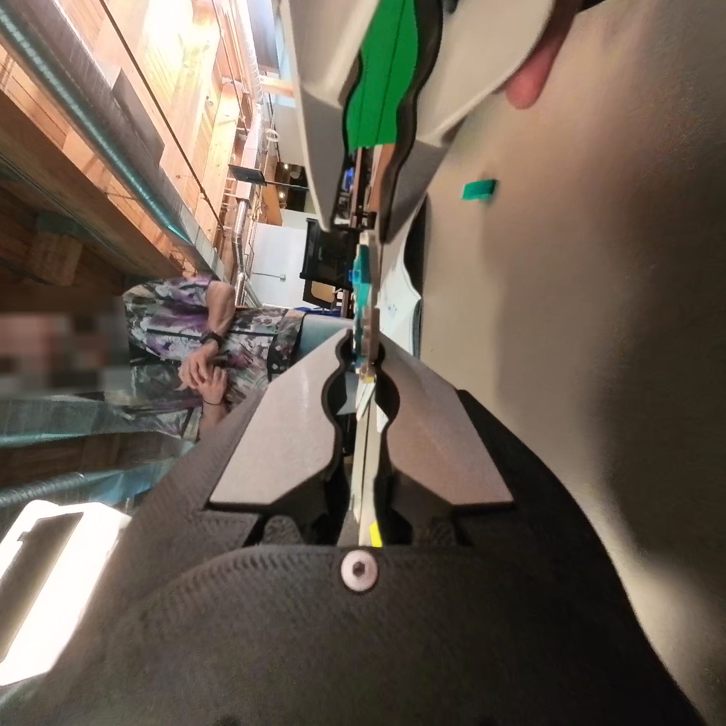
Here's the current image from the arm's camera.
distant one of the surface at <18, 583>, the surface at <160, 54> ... the surface at <160, 54>
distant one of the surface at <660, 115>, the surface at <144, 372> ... the surface at <144, 372>
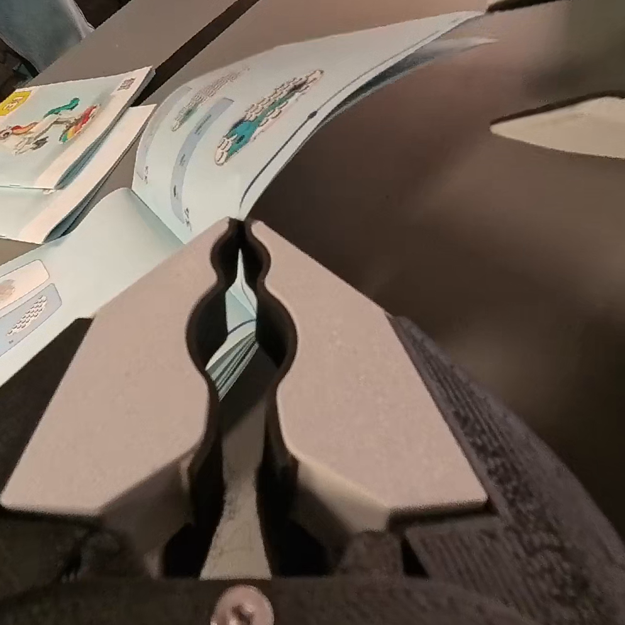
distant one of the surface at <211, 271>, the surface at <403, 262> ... the surface at <403, 262>
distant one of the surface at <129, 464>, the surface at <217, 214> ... the surface at <217, 214>
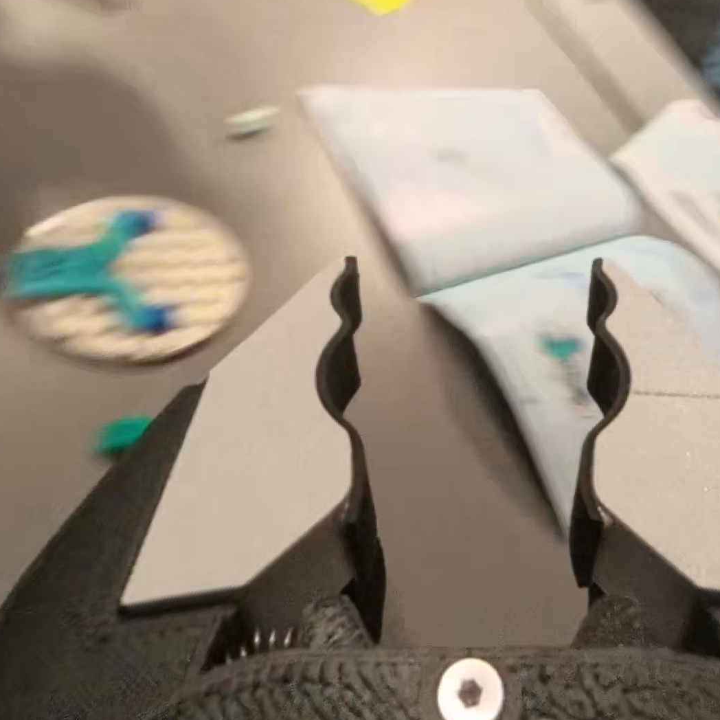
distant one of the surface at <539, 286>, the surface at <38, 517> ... the surface at <539, 286>
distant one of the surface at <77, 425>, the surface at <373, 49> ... the surface at <373, 49>
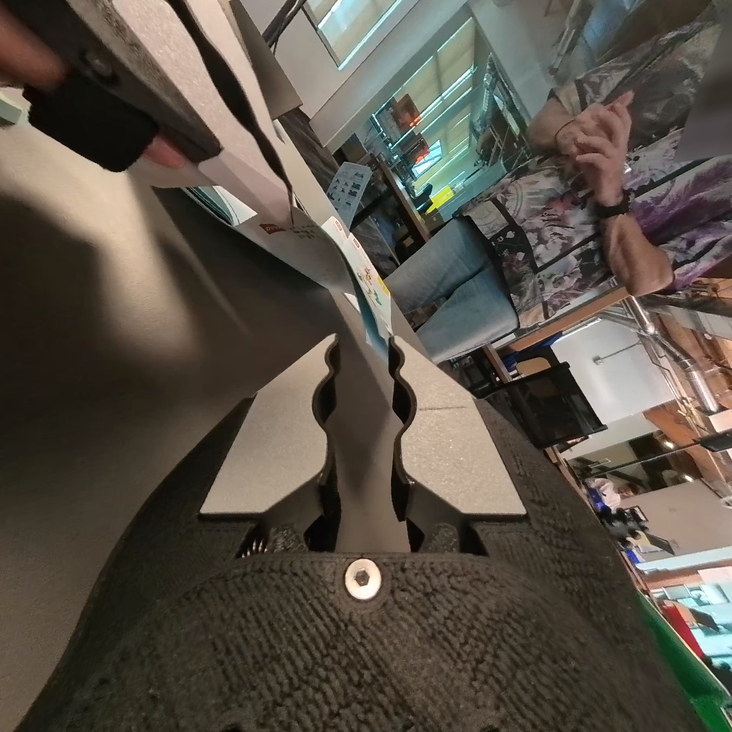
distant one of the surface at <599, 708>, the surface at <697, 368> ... the surface at <697, 368>
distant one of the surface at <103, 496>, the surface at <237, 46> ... the surface at <237, 46>
